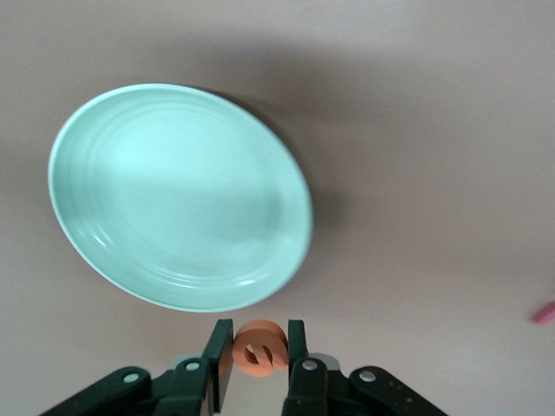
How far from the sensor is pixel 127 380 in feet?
0.35

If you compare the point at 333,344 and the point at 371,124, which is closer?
the point at 371,124

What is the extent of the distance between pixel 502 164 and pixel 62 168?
12.73 inches

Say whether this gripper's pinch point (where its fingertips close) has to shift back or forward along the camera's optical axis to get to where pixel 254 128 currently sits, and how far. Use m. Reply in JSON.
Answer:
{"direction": "forward", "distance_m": 0.062}

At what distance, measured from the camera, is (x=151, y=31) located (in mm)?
216

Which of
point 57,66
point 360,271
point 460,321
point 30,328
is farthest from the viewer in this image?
point 30,328

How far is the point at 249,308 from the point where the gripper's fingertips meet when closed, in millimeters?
175

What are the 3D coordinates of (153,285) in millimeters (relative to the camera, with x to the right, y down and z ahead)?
(-115, 67, 303)

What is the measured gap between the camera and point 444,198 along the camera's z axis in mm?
262

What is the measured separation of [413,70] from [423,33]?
22mm

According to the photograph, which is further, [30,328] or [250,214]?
[30,328]

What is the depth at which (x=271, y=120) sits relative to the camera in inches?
9.45

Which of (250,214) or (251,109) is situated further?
(250,214)

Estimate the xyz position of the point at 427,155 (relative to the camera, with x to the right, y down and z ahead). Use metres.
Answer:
(0.108, -0.041, 0.246)

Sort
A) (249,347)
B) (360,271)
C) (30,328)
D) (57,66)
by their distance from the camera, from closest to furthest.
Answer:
(249,347), (57,66), (360,271), (30,328)

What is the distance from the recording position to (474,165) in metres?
0.25

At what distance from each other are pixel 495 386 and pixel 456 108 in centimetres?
32.4

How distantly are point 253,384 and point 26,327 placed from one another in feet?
0.86

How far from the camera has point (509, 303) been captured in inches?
12.26

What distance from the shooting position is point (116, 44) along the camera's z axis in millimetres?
221

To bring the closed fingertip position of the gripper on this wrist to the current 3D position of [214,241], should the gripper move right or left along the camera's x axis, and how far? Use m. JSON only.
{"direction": "left", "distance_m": 0.046}

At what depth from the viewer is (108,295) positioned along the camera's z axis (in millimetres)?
339

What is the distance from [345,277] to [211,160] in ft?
0.52

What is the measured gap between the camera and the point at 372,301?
0.32 m

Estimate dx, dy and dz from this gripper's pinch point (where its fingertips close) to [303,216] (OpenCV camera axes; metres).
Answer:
(0.028, -0.059, 0.087)

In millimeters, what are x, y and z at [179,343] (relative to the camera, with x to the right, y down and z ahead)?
(-111, 146, 369)

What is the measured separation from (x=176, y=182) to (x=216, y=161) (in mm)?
38
